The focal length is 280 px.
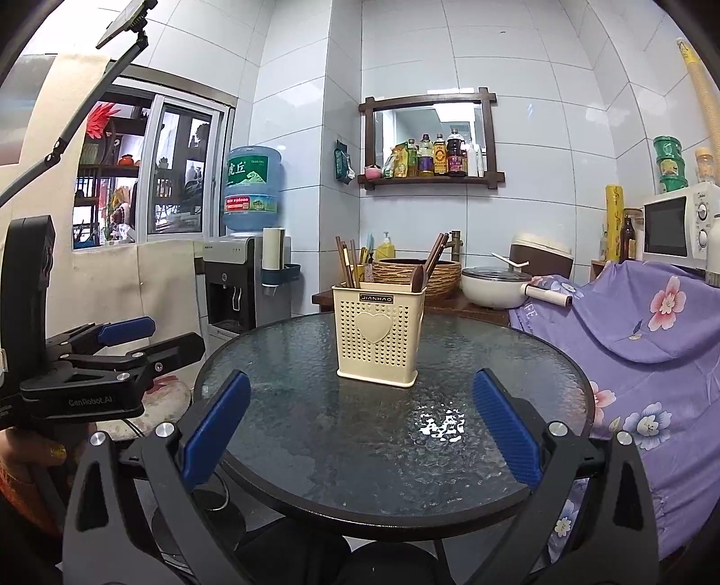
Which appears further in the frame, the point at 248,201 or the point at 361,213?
the point at 361,213

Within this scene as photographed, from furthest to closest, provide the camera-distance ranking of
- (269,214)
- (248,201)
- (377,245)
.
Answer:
(377,245), (269,214), (248,201)

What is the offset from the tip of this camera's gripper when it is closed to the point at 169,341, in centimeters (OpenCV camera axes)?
(-11.4, -0.6, 0.5)

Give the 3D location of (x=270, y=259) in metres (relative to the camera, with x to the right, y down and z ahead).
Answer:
(-0.356, -0.123, 1.061)

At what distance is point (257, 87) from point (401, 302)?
5.371ft

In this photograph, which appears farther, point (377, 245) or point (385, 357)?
point (377, 245)

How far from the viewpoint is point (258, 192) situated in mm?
1083

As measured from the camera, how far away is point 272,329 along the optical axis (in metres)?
0.712

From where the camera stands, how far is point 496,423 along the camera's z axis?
8.8 centimetres

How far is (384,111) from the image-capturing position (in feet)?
4.499

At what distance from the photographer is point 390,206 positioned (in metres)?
1.460

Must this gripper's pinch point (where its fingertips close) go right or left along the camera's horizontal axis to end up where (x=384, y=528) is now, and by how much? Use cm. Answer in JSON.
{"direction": "right", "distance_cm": 2.0}

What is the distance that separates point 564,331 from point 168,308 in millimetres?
1528

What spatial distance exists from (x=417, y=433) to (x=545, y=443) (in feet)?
0.921

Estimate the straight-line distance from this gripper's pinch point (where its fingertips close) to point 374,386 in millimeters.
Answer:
327

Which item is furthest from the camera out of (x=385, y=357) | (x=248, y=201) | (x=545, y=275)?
(x=248, y=201)

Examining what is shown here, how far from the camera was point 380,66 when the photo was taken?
131.1 cm

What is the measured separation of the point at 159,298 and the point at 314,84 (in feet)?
4.086

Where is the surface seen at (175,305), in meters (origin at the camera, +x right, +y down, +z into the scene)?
(-0.829, 0.066, 1.048)

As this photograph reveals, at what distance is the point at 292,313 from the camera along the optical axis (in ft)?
4.369

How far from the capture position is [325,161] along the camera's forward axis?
1178mm

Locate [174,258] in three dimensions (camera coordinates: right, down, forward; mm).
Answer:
(-826, -141, 1031)

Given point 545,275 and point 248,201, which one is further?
point 248,201

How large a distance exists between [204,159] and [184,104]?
0.329m

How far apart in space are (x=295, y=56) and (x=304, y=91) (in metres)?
0.318

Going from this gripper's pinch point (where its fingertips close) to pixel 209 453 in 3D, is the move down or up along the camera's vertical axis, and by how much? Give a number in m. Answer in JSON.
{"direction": "down", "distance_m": 0.019}

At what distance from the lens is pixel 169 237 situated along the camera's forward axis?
1.035 m
